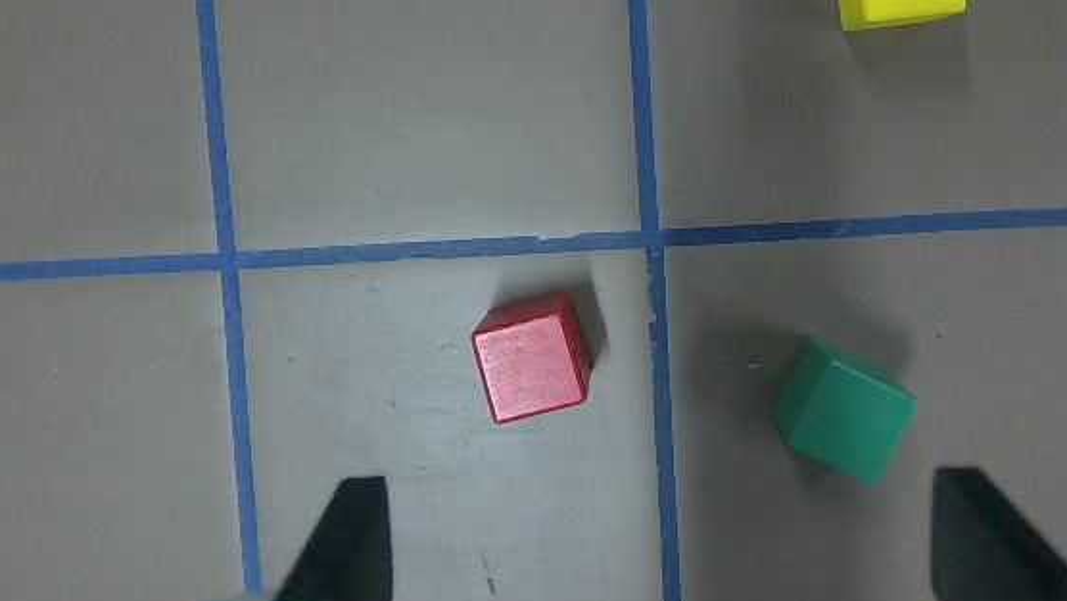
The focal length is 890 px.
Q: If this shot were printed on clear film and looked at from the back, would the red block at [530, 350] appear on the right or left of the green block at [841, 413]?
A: right
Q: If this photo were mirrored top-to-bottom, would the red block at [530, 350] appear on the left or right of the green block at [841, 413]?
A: left
